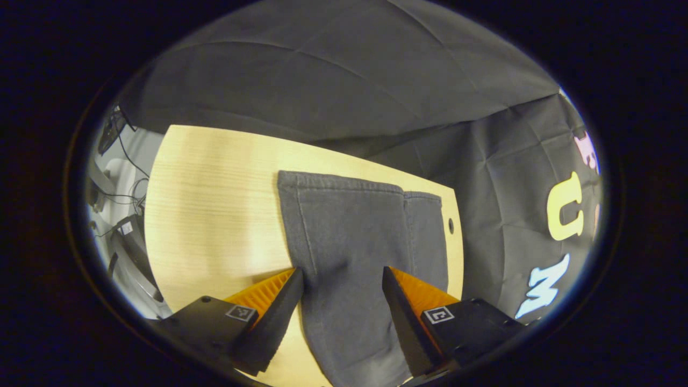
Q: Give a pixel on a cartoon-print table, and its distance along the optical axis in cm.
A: This image doesn't seem to have a cartoon-print table in it.
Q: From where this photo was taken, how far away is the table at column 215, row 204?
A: Roughly 15 centimeters.
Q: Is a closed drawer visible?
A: No.
